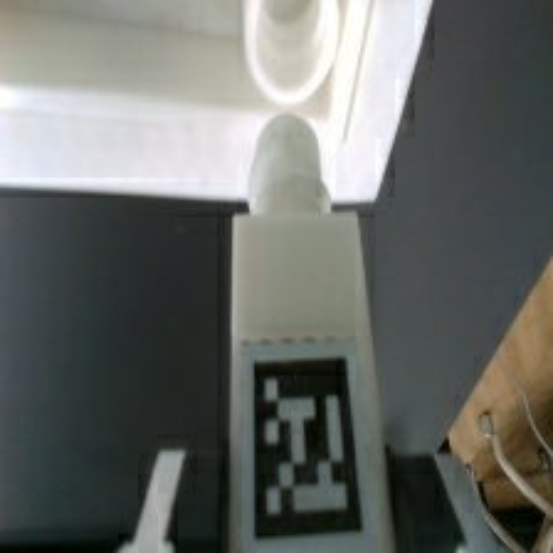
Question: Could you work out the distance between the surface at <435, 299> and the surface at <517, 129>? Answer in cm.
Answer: 8.1

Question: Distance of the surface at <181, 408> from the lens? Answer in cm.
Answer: 29.2

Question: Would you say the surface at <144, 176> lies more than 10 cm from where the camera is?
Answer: Yes

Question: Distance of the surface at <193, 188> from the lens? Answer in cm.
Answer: 15.9

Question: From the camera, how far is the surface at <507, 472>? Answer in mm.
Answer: 2121

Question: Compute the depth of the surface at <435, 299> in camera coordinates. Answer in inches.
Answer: 10.3

